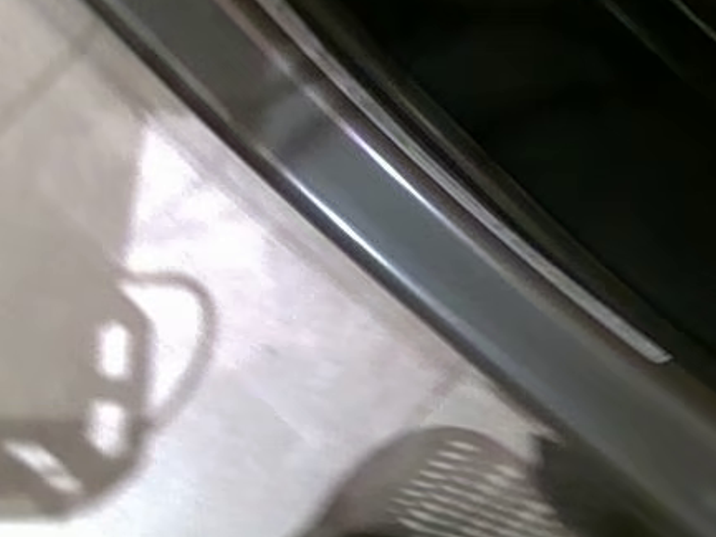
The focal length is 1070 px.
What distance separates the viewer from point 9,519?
2.202 feet

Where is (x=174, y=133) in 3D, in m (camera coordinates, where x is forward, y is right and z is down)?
(0.652, -0.114, -0.084)

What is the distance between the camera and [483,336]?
39.0 centimetres

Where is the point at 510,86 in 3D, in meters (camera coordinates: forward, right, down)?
(0.304, 0.042, -0.051)

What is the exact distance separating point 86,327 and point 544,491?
0.36m

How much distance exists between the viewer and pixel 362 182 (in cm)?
37.4

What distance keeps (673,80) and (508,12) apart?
2.25 inches

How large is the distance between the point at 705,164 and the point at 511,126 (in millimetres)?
62

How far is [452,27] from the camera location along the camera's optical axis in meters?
0.29

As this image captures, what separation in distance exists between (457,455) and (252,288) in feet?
0.66

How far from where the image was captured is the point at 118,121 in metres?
0.64

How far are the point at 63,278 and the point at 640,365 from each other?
391 millimetres

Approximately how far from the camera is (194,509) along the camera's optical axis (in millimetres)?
717

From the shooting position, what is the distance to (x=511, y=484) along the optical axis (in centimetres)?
79.7

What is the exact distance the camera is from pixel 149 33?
1.122 ft

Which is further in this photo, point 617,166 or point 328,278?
point 328,278

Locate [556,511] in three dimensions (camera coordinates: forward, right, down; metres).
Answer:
(0.810, 0.144, 0.179)

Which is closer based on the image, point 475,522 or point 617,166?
point 617,166

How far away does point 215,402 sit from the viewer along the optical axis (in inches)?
27.76

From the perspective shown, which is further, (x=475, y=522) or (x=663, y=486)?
(x=475, y=522)

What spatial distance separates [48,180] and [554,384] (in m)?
0.37
